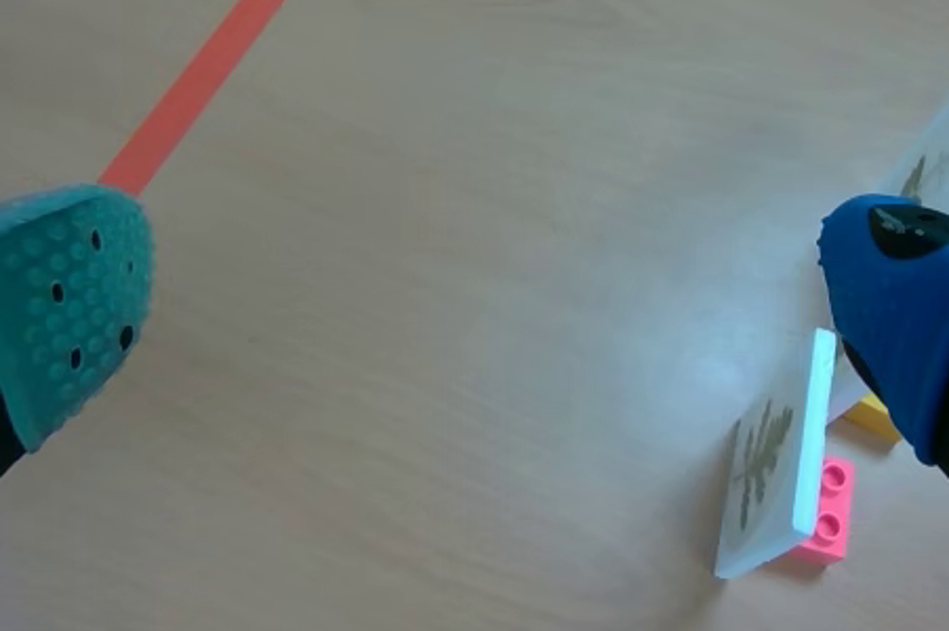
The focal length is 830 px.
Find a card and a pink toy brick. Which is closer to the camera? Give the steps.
Card: pixel (783, 430), depth ≈ 23.1 cm
Pink toy brick: pixel (825, 550), depth ≈ 27.0 cm
Compare the depths: 23.1 < 27.0
Closer: card
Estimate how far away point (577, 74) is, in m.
0.386
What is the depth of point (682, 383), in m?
0.314
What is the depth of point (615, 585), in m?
0.278
